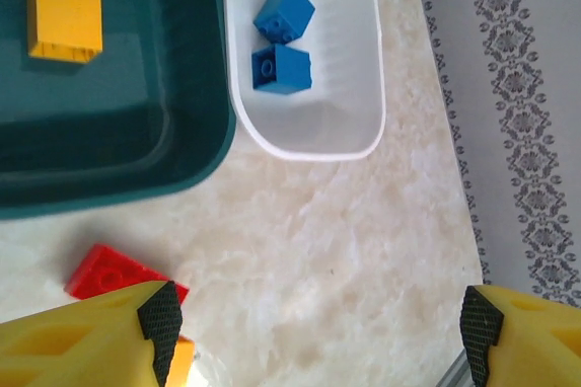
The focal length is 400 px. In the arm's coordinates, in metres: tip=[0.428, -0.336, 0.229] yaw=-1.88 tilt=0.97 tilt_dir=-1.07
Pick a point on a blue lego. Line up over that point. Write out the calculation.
Blue lego: at (285, 16)
Going straight down, the gripper lands at: (82, 257)
Error right in the image ≈ 0.121 m
Error up in the image ≈ 0.189 m
Image right, in the arm's axes = (cos(yaw), sin(yaw)) = (cos(-1.88), sin(-1.88)) = (-0.304, -0.953)
Image up, in the arm's axes = (-sin(yaw), cos(yaw)) = (0.953, -0.304)
Move = error right · image right + error up · image up = 0.121 · (-0.304, -0.953) + 0.189 · (0.953, -0.304) = (0.143, -0.173) m
Goal = tip + move = (0.428, -0.336) + (0.143, -0.173) = (0.571, -0.509) m
Distance to move = √(0.143² + (-0.173)²) = 0.224 m
Already lined up (within 0.02 m)? 0.224 ≥ 0.02, so no
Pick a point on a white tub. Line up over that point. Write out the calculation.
White tub: at (332, 121)
Going straight down, the gripper lands at: (82, 257)
Error right in the image ≈ 0.205 m
Error up in the image ≈ 0.123 m
Image right, in the arm's axes = (cos(yaw), sin(yaw)) = (cos(-1.88), sin(-1.88)) = (-0.304, -0.953)
Image up, in the arm's axes = (-sin(yaw), cos(yaw)) = (0.953, -0.304)
Move = error right · image right + error up · image up = 0.205 · (-0.304, -0.953) + 0.123 · (0.953, -0.304) = (0.055, -0.233) m
Goal = tip + move = (0.428, -0.336) + (0.055, -0.233) = (0.483, -0.569) m
Distance to move = √(0.055² + (-0.233)²) = 0.239 m
Already lined up (within 0.02 m)? 0.239 ≥ 0.02, so no
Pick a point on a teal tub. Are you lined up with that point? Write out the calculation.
Teal tub: at (134, 124)
Going straight down, the gripper lands at: (82, 257)
Error right in the image ≈ 0.025 m
Error up in the image ≈ 0.088 m
Image right, in the arm's axes = (cos(yaw), sin(yaw)) = (cos(-1.88), sin(-1.88)) = (-0.304, -0.953)
Image up, in the arm's axes = (-sin(yaw), cos(yaw)) = (0.953, -0.304)
Move = error right · image right + error up · image up = 0.025 · (-0.304, -0.953) + 0.088 · (0.953, -0.304) = (0.076, -0.051) m
Goal = tip + move = (0.428, -0.336) + (0.076, -0.051) = (0.504, -0.387) m
Distance to move = √(0.076² + (-0.051)²) = 0.092 m
Lined up (within 0.02 m)? 0.092 ≥ 0.02, so no
